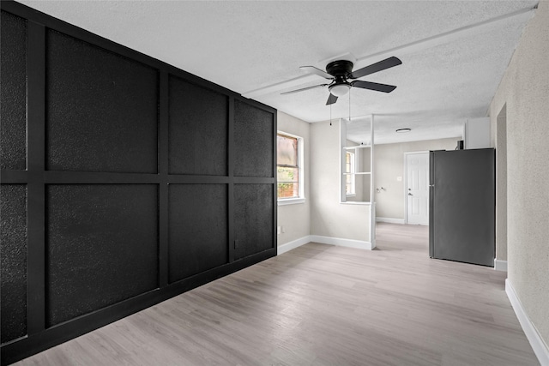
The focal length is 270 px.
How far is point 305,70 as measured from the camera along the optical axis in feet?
7.43

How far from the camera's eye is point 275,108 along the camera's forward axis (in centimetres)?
439

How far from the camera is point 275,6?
1.83 metres

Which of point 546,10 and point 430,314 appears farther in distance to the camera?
point 430,314

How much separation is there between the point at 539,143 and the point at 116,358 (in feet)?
10.8

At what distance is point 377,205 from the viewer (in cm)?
820

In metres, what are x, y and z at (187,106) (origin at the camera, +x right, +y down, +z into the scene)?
(-0.98, -0.86, 2.98)

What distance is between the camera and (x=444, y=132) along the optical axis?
20.4 ft

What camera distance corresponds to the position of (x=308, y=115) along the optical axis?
15.7ft

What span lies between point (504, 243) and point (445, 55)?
2.74m

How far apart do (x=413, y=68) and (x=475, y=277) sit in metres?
2.72

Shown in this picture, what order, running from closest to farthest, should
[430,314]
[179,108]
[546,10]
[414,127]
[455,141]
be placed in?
[546,10], [430,314], [179,108], [414,127], [455,141]

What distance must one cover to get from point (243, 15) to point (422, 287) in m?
3.31

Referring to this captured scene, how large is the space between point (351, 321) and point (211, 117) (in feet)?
8.78

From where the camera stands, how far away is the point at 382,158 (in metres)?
8.10

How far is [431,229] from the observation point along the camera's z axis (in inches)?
165

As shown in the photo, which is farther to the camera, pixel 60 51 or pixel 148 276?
pixel 148 276

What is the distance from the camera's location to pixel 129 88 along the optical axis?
8.08 ft

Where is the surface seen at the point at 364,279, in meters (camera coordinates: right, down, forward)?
(1.13, 1.21, 3.33)

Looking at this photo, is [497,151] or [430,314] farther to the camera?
[497,151]

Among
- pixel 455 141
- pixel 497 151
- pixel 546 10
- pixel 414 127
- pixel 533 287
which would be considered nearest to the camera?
pixel 546 10

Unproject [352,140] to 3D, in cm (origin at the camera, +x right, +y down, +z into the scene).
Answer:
(223, -122, 754)

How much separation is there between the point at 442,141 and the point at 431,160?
3660mm
